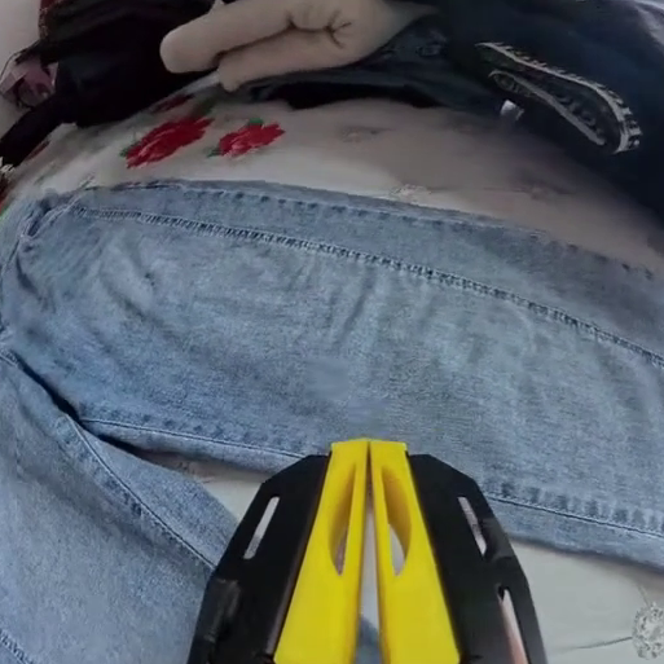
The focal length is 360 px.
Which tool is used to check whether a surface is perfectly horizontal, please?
A spirit level

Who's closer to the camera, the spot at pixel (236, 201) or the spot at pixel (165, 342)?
The spot at pixel (165, 342).

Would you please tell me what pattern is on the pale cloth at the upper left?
Red flowers with green leaves

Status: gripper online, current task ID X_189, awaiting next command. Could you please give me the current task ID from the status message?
X_189

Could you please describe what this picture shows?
A yellow and black gripper points toward light blue jeans laid out on a pale, flower-decorated cloth, with darker garments and a pale hand-like shape near the top.

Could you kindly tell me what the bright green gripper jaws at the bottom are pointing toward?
The gripper jaws are actually yellow, and they point toward the light blue denim.

